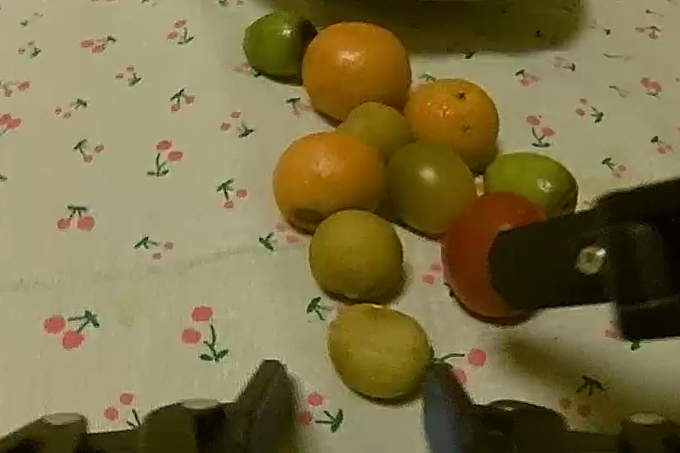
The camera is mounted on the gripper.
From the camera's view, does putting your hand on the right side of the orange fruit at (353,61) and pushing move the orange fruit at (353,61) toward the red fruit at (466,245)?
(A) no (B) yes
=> (A)
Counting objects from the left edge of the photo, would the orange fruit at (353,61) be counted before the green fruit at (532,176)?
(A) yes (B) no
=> (A)
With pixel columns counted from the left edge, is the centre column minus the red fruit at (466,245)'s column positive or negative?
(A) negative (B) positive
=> (A)
